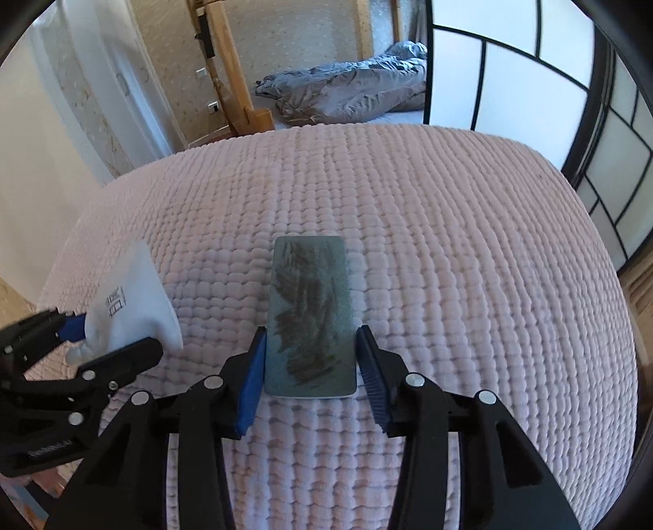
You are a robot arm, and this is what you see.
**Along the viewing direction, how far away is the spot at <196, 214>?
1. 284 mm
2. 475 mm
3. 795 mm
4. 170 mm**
4. 170 mm

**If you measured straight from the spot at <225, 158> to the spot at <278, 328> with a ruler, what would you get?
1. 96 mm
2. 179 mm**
2. 179 mm

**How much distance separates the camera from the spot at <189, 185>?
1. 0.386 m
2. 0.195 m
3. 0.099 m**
2. 0.195 m

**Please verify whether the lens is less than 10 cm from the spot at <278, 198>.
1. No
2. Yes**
1. No

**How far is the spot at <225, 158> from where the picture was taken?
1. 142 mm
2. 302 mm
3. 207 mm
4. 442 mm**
3. 207 mm

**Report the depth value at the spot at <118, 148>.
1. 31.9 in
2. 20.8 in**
2. 20.8 in

